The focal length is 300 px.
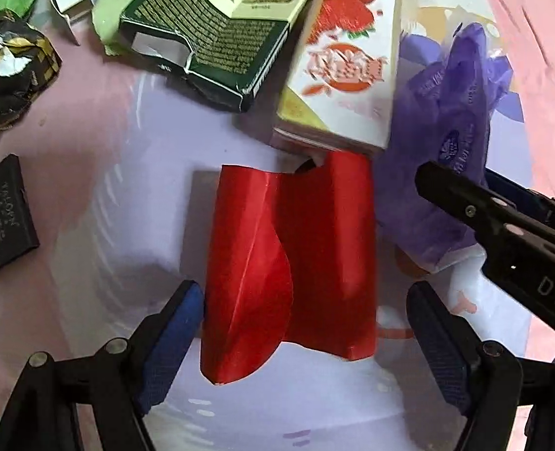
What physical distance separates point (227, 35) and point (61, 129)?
0.374 feet

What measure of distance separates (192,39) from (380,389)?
23.0 cm

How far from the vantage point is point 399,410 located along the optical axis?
0.536ft

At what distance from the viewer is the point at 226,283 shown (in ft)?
0.39

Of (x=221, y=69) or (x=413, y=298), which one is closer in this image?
(x=413, y=298)

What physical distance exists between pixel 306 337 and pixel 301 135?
9.0 cm

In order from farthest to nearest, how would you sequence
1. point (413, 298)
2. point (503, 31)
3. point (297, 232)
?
point (503, 31) → point (297, 232) → point (413, 298)

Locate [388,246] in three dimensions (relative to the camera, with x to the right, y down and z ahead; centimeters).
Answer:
(6.3, 1.3, 16.6)

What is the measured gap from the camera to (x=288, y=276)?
12.7 cm

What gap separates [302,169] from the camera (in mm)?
160

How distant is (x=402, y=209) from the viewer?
0.465 ft

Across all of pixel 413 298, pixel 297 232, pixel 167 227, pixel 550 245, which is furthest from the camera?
pixel 167 227

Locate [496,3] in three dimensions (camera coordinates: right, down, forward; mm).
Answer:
(442, -450, 371)

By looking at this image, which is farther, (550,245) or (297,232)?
(297,232)

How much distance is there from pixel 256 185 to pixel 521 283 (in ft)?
0.34

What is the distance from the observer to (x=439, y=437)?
6.58 inches

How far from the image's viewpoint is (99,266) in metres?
0.14

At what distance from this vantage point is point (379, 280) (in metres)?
0.17

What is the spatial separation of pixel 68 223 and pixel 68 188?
20mm

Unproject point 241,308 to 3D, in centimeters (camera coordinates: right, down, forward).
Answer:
(-1.5, 3.3, 11.9)

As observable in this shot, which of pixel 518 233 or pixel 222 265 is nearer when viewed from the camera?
pixel 518 233

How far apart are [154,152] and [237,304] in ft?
0.30

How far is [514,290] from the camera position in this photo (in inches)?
2.77
